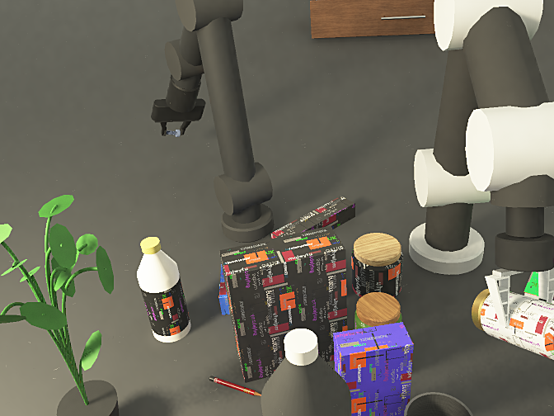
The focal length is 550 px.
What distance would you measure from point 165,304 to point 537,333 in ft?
1.76

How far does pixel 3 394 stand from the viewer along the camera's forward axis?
2.845 ft

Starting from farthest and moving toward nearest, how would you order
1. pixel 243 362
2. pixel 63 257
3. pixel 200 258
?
pixel 200 258
pixel 243 362
pixel 63 257

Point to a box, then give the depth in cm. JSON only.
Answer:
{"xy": [284, 295], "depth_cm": 78.0}

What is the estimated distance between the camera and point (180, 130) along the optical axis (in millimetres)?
1431

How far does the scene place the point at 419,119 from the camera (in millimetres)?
1595

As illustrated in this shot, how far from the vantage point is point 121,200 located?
4.442 feet

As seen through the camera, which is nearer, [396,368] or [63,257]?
[63,257]

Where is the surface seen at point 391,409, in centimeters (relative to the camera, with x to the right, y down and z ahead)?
(14.7, 26.0, 71.9)

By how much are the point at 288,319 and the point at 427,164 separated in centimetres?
35.9

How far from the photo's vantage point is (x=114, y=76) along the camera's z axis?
2186 mm

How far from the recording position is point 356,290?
988 millimetres

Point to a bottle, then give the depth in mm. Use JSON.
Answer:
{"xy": [162, 293], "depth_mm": 878}

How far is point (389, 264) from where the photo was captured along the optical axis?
0.93 meters

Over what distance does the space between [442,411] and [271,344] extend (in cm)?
25.2

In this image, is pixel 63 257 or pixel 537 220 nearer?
pixel 63 257

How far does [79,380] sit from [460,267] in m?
0.67

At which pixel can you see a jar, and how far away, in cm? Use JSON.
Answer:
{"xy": [532, 325], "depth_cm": 67.5}

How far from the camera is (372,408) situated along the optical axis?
0.71 metres

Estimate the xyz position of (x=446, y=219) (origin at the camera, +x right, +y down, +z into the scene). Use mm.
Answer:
(299, 21, 991)
